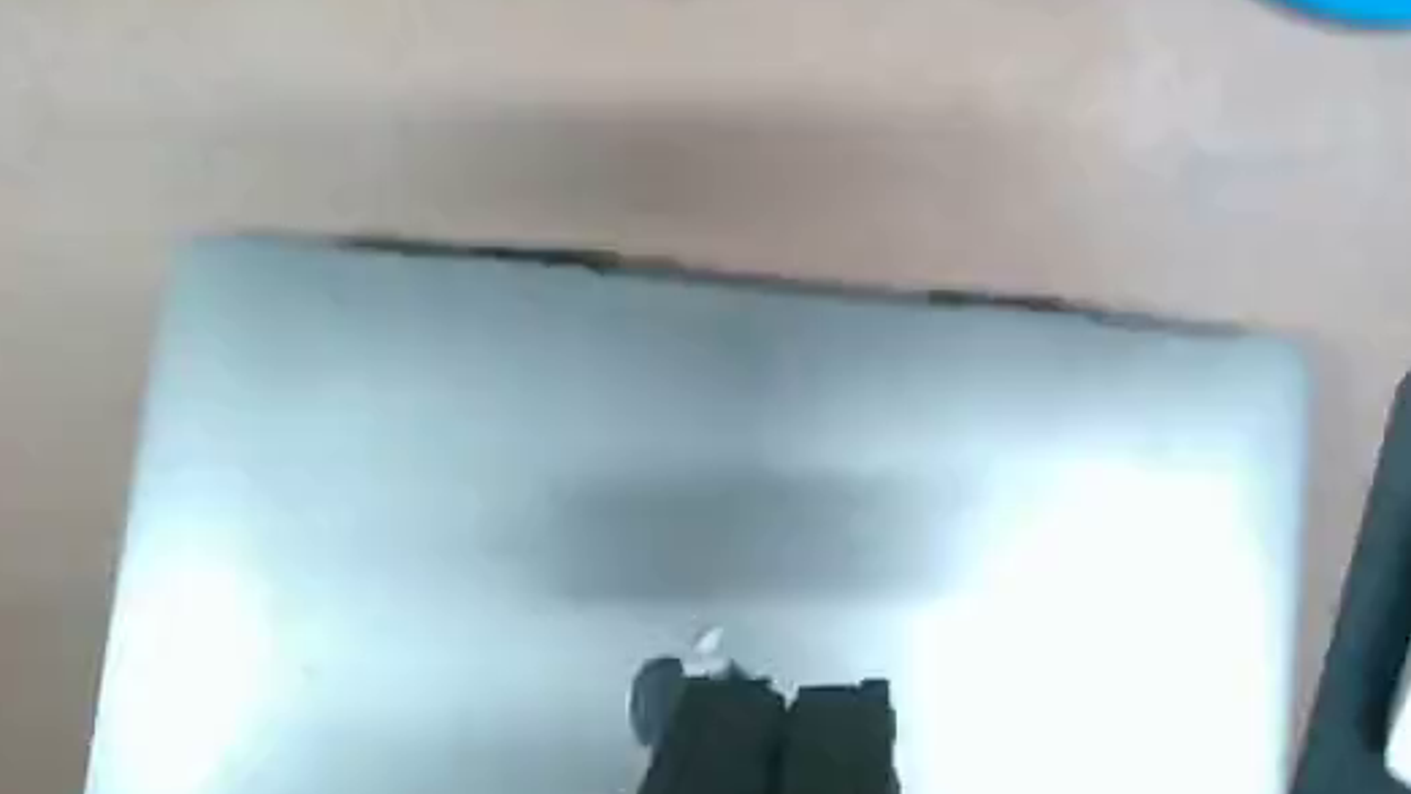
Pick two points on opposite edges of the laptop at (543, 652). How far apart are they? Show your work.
Real size ≈ 29.9 cm
Edges: (111, 629), (1291, 692)
Size in the image = √((1291 - 111)² + (692 - 629)²) = 1182 px
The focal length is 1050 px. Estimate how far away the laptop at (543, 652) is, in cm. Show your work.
Depth = focal length · real size / size in the image = 1050 · 29.9 / 1182 = 26.6 cm
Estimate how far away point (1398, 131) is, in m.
0.278
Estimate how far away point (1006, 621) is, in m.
0.261
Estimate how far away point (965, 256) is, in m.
0.294
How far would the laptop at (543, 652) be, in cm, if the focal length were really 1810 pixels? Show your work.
Depth = focal length · real size / size in the image = 1810 · 29.9 / 1182 = 45.8 cm
